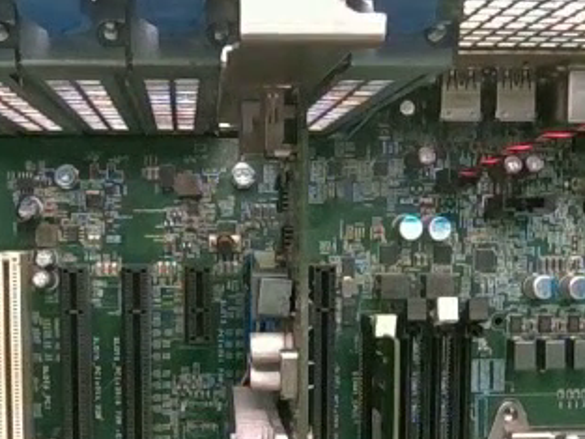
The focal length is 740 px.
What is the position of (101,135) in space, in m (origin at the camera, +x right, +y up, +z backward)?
(-0.063, 0.028, -0.242)

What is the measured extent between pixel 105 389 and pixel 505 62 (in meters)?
0.165

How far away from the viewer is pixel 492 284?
10.22 inches

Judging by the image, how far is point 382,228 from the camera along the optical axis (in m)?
0.254

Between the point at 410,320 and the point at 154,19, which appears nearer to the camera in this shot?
the point at 154,19

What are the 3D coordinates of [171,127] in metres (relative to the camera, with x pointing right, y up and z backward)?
(-0.037, 0.028, -0.225)

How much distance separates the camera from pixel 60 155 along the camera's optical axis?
24.0 cm

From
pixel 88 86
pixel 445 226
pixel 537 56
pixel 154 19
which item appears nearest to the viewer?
pixel 154 19

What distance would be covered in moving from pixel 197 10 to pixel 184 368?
14.6 centimetres

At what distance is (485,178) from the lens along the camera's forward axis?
0.848 feet

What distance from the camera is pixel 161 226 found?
0.244m

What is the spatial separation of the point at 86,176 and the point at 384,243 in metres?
0.102

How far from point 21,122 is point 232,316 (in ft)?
0.303

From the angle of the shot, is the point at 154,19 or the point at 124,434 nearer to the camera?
the point at 154,19

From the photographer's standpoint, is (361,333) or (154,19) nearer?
(154,19)

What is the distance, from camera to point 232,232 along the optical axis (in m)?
0.247

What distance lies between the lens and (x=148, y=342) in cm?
24.0

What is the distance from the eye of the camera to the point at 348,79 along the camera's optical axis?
15.4cm

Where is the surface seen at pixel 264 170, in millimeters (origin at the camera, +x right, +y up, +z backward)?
(-10, 16, -249)

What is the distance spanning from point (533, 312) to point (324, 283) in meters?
0.075

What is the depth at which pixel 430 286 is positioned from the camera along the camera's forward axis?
25.2cm

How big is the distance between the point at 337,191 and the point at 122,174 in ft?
0.237

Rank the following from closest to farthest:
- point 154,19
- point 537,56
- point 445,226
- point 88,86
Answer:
point 154,19 < point 88,86 < point 537,56 < point 445,226
